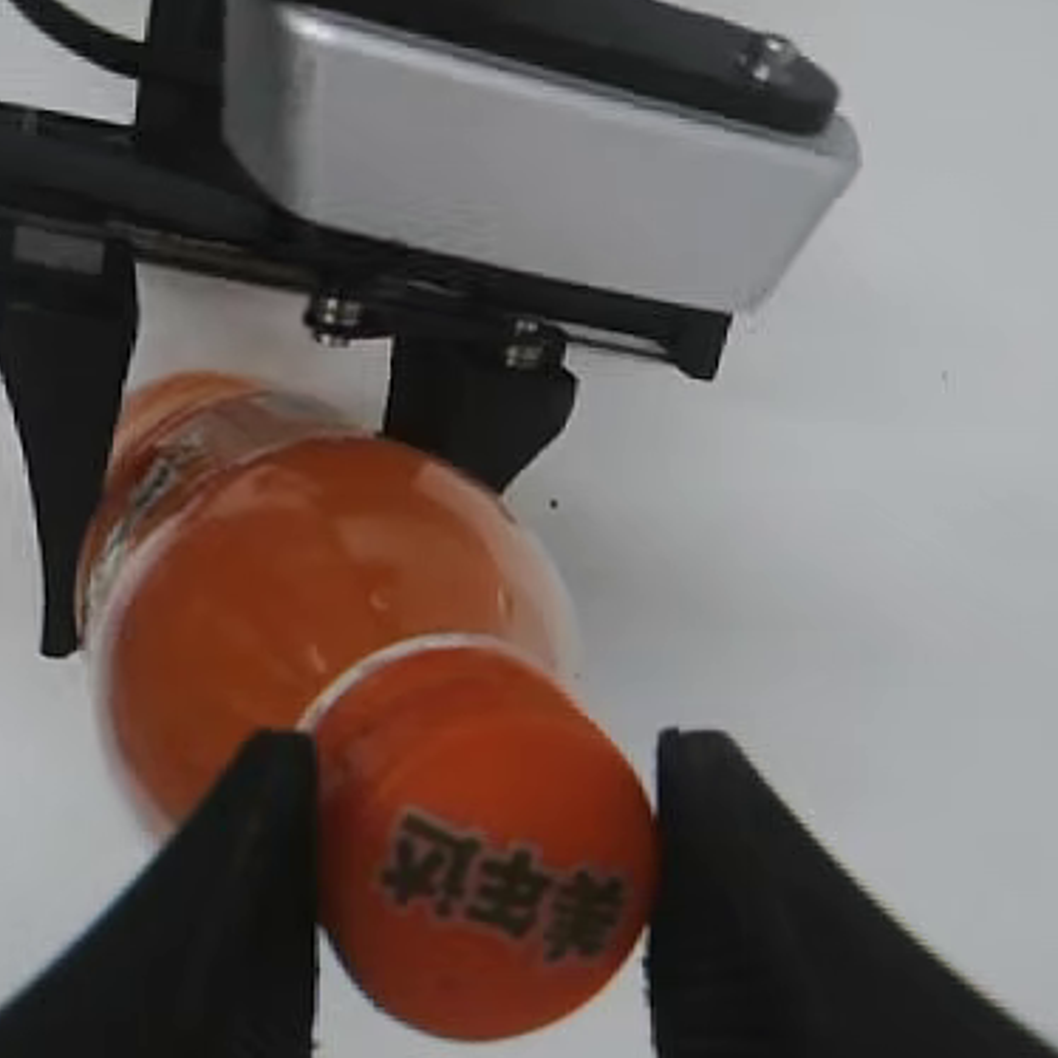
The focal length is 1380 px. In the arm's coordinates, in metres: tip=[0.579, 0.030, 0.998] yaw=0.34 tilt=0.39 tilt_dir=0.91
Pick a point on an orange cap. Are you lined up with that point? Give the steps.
Orange cap: at (485, 886)
Going straight down, the gripper lands at: (491, 844)
Offset right in the image ≈ -0.003 m
Offset up in the image ≈ 0.000 m
Image right, in the arm's axes = (cos(yaw), sin(yaw)) = (cos(0.34), sin(0.34)) = (0.943, 0.333)
Image up, in the arm's axes = (-sin(yaw), cos(yaw)) = (-0.333, 0.943)
Move = offset right × image right + offset up × image up = -0.003 × (0.943, 0.333) + 0.000 × (-0.333, 0.943) = (-0.003, -0.001) m
Target = tip + move = (0.579, 0.030) + (-0.003, -0.001) = (0.576, 0.029) m
Distance to move = √((-0.003)² + (-0.001)²) = 0.003 m
Lined up (within 0.02 m)? 0.003 < 0.02, so yes
